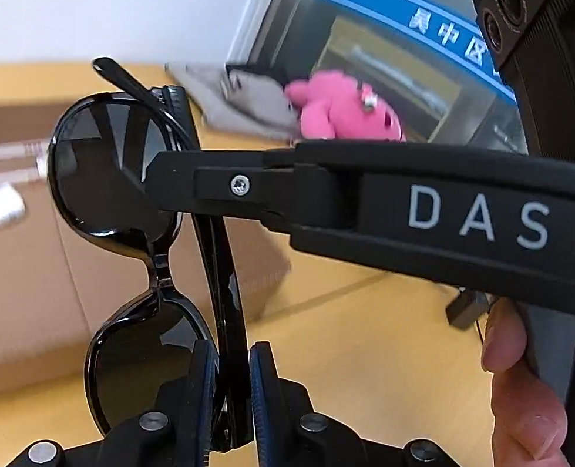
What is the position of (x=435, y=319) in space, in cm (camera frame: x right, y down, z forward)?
(24.1, 13.1, 53.5)

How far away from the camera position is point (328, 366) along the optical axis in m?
0.375

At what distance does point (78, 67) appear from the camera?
2.297 feet

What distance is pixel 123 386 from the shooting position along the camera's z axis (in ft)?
0.417

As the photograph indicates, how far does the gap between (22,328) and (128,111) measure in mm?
244

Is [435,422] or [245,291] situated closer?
[245,291]

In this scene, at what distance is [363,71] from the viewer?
0.882 metres

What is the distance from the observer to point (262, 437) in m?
0.076

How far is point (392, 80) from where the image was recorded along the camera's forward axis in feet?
2.727

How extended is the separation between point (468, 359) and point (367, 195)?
0.549 metres

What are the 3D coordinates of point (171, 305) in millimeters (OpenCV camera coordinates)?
(-45, 28, 133)

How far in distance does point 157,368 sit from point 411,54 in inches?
34.71

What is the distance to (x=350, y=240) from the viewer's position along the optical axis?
0.225ft

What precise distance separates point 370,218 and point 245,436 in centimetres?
9.4

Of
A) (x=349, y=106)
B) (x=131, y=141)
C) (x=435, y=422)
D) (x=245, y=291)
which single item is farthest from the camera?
(x=349, y=106)

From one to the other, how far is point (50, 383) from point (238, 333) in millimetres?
226

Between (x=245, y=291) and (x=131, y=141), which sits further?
(x=245, y=291)

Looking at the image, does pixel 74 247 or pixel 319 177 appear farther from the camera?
pixel 74 247

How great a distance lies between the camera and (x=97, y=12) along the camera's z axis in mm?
681

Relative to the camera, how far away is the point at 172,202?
10.1cm

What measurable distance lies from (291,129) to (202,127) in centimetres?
20.7

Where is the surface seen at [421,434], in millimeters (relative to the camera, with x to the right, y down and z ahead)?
(165, 227, 354)

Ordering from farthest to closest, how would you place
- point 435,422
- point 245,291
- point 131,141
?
point 435,422 → point 245,291 → point 131,141
